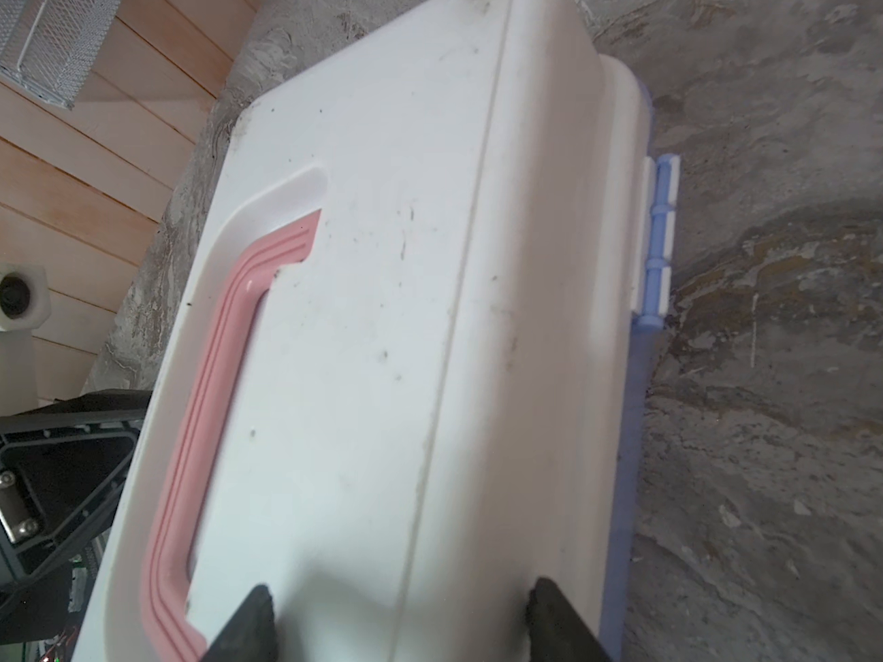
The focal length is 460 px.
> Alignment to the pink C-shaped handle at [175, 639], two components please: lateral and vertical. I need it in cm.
5.8 cm left, then 3.6 cm down
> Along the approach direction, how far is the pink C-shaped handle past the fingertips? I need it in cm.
1.8 cm
